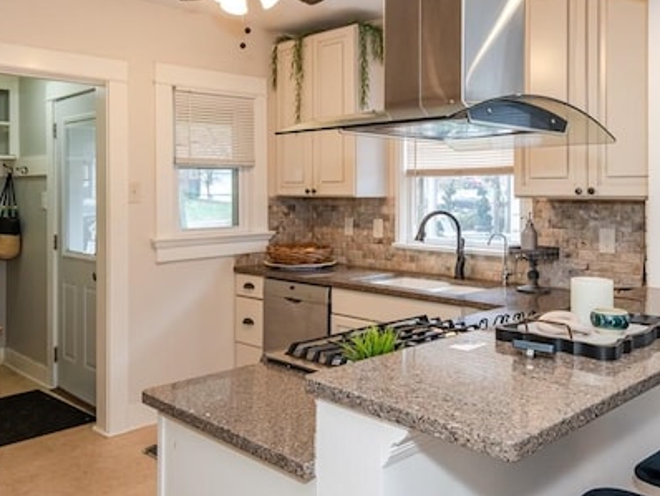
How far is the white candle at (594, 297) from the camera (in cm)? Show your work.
Edges: (590, 276), (590, 324)
True size: about 12.9 cm
Size in pixels = 324 - 276 = 48 px
Focal length: about 630 px
Depth = focal length * true size / size in pixels = 630 * 12.9 / 48 = 169.3 cm
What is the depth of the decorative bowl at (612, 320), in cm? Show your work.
Edges: (590, 318), (629, 320)
True size: about 9.7 cm
Size in pixels = sqrt((629 - 590)^2 + (320 - 318)^2) = 39 px
Depth = focal length * true size / size in pixels = 630 * 9.7 / 39 = 156.7 cm
